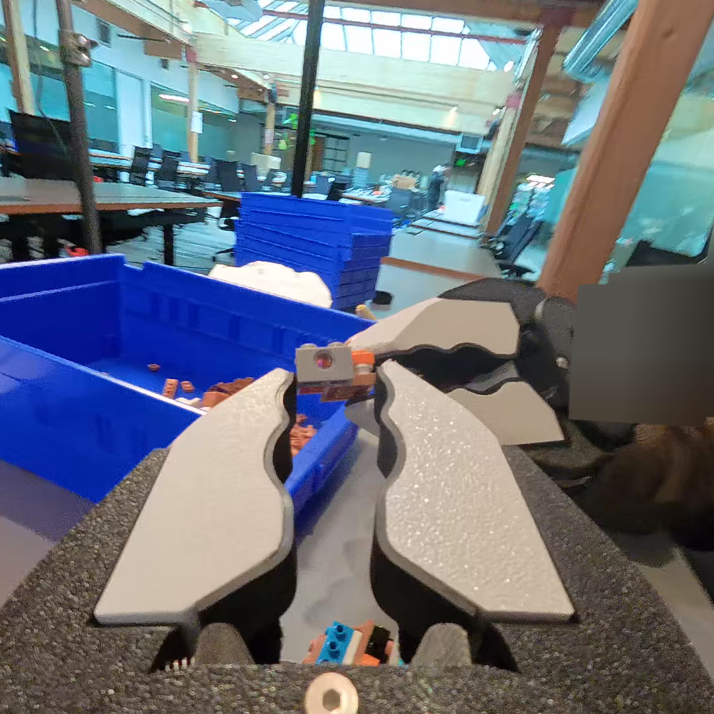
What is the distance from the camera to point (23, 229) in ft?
5.945

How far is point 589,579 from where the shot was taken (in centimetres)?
6.6

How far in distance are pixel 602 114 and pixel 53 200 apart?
6.934ft

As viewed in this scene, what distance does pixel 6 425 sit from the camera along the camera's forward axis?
256mm

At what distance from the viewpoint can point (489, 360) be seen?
0.187 m

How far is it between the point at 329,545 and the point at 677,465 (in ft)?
0.817

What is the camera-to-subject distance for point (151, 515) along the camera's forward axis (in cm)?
7.4

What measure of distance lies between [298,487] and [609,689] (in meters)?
0.203

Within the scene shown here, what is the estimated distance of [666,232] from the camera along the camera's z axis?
3.851m

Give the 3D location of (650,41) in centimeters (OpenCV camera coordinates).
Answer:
(84.3, -90.1, 143.4)

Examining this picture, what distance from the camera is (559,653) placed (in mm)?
55

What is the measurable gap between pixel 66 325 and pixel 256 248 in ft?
2.155

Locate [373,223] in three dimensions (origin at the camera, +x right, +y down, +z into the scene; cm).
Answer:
(3.2, -31.0, 109.7)

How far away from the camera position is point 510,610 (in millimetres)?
61

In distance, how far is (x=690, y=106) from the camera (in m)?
4.226

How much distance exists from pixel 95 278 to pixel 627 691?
478mm

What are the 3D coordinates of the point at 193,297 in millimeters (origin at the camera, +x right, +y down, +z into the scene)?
(-159, -55, 422)
